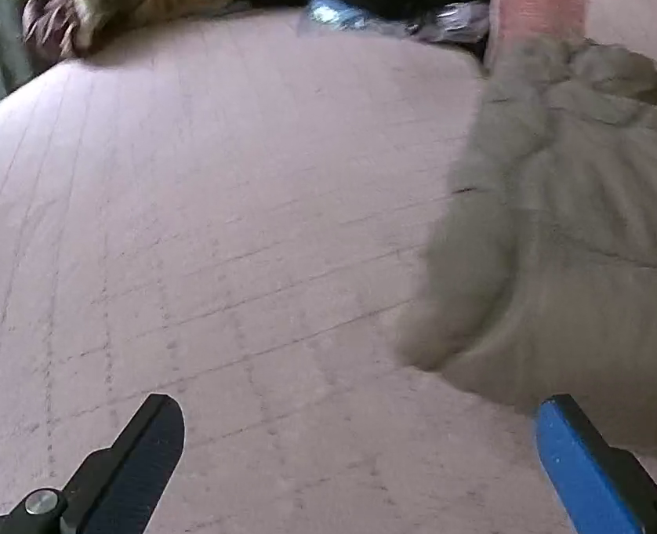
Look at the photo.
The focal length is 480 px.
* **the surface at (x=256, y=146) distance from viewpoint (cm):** 36.7
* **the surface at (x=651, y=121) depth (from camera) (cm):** 21.6
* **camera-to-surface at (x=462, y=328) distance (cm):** 16.7
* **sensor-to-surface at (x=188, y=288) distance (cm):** 26.0
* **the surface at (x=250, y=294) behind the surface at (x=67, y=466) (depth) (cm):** 7.9
